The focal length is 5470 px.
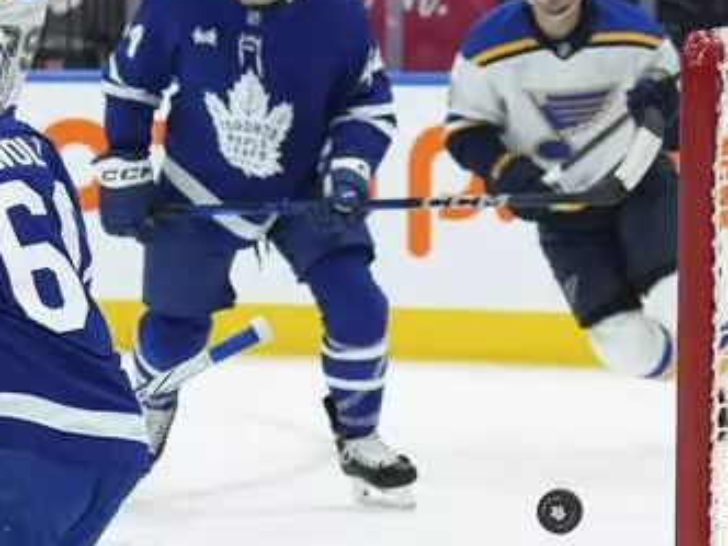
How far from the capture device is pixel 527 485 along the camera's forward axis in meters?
10.1

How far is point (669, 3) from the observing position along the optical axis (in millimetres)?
13384

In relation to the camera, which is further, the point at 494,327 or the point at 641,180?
the point at 494,327

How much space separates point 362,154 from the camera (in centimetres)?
946

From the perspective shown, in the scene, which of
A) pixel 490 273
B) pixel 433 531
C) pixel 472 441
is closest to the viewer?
pixel 433 531

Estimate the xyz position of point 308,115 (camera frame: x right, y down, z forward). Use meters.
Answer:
(-0.10, -0.28, 9.64)

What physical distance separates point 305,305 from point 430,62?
28.4 inches

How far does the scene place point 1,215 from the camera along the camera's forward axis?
5394 mm

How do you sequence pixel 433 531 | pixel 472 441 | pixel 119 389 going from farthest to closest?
pixel 472 441 → pixel 433 531 → pixel 119 389

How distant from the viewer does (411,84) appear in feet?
44.4

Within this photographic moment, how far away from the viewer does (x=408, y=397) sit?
40.4 feet

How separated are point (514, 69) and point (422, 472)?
0.83 m

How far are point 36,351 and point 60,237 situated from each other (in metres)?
0.15

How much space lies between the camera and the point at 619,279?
419 inches

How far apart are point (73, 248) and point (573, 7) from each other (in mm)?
5023

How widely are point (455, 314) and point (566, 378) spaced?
536 mm

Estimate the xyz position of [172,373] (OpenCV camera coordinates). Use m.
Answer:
(-0.30, 0.16, 8.69)

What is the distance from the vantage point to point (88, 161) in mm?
13649

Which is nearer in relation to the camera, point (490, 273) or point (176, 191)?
point (176, 191)

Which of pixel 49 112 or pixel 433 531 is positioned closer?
pixel 433 531

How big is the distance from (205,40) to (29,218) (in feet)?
13.6

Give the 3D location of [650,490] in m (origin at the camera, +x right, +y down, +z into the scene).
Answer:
(0.52, 0.39, 9.97)

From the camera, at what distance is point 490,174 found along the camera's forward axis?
34.5ft
